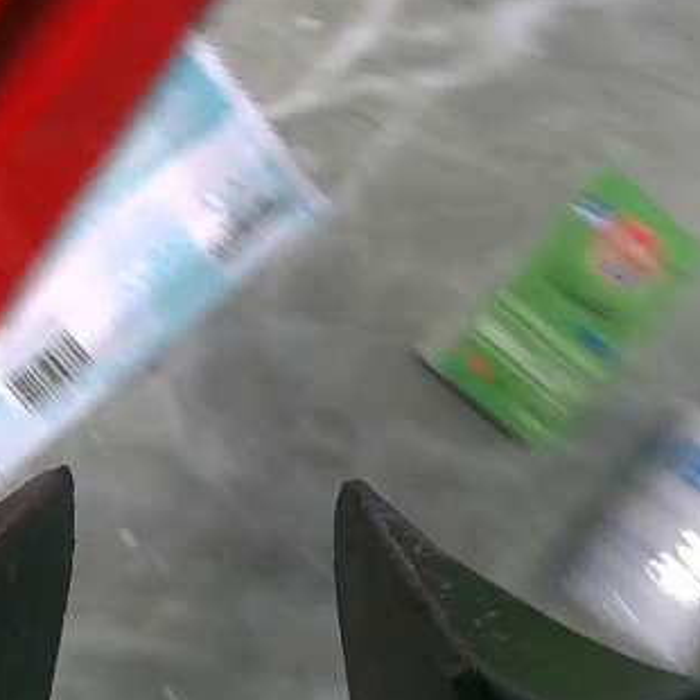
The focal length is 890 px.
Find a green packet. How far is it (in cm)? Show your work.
Location: (570, 305)
Endpoints: (475, 406), (665, 216)
Apparent size = √((665 - 475)² + (406 - 216)²) = 269 px
True size ≈ 5.8 cm
Depth = focal length × true size / apparent size = 890 × 5.8 / 269 = 19.2 cm
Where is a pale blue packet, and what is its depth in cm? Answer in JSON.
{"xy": [111, 272], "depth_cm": 20.1}
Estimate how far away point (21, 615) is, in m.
0.11
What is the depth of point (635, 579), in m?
0.20
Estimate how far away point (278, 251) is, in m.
0.20
